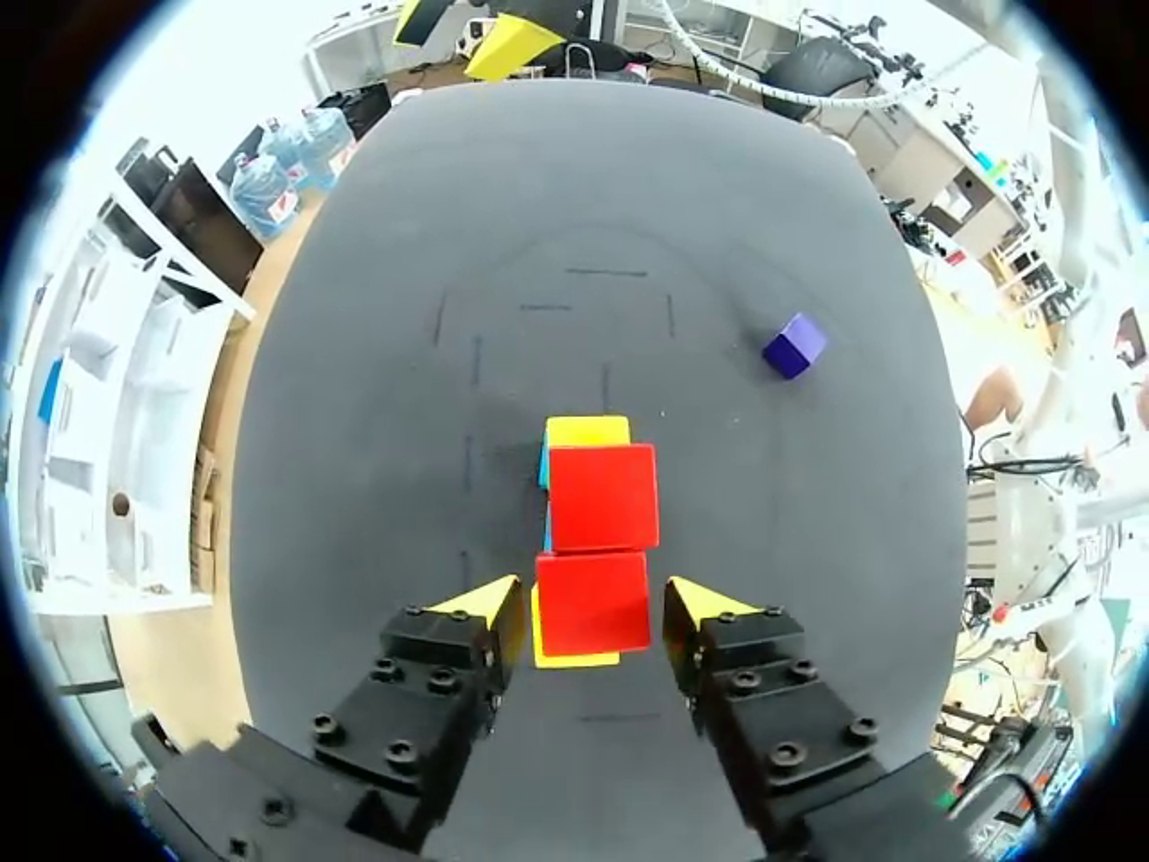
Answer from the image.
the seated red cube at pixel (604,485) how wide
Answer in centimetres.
3.0 cm
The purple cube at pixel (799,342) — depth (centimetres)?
22.0 cm
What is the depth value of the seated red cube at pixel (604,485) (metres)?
0.105 m
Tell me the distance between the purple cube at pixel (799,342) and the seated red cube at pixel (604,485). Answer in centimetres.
19.5 cm
